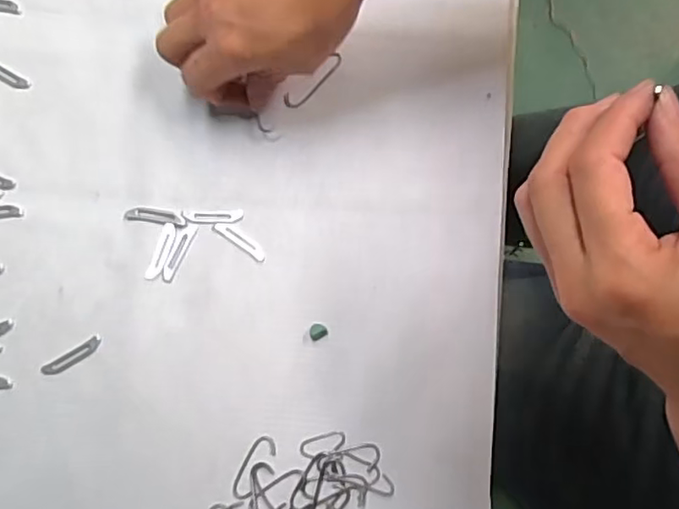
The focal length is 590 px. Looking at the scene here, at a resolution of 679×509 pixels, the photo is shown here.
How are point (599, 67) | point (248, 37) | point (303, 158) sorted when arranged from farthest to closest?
point (599, 67)
point (303, 158)
point (248, 37)

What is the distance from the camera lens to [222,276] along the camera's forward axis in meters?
0.34

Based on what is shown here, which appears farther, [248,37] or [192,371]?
[192,371]

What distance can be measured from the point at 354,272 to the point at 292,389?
7.2cm

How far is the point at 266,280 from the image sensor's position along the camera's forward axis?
0.34 m

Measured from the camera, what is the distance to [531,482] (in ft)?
1.26

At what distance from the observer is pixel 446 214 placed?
1.103 ft

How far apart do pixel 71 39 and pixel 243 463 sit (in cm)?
27.2

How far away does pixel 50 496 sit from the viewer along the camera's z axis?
33.1 cm

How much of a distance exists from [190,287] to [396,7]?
0.21 meters

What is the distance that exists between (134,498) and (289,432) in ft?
0.28

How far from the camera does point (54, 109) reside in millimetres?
368

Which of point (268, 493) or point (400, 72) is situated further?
point (400, 72)

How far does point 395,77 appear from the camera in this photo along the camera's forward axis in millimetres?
353

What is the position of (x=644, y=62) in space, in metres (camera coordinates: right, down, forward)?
(0.626, -0.393, 1.158)

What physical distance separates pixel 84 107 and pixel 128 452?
0.20 m

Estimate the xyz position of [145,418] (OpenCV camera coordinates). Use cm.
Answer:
(-10.3, 8.8, 33.2)

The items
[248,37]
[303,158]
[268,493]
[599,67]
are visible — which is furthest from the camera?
[599,67]

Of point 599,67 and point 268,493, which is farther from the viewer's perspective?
point 599,67

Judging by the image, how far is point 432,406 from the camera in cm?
31.7

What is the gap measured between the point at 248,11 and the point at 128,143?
0.12m

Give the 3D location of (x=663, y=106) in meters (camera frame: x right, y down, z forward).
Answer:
(0.116, -0.053, 0.202)

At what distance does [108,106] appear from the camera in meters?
0.36
